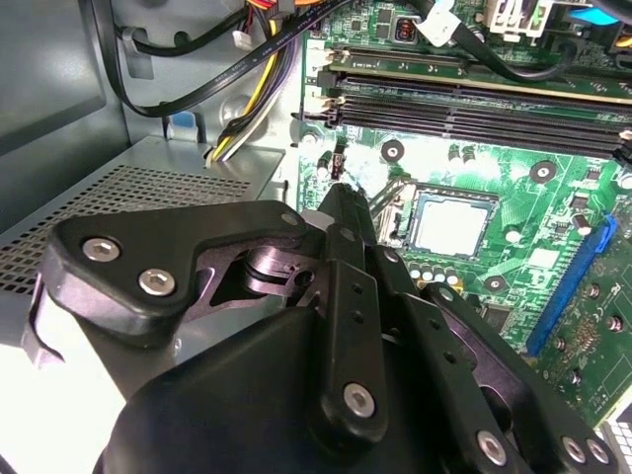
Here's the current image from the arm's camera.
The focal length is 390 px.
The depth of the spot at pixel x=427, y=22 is 15.6 cm.
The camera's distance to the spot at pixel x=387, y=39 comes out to 17.3 cm.
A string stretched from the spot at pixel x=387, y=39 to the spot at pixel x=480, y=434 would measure 16.2 cm.
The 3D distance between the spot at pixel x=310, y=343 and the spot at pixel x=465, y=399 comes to 3.1 cm.
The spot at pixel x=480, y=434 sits 6.5 cm from the camera.
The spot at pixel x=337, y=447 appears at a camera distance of 6.0 cm.
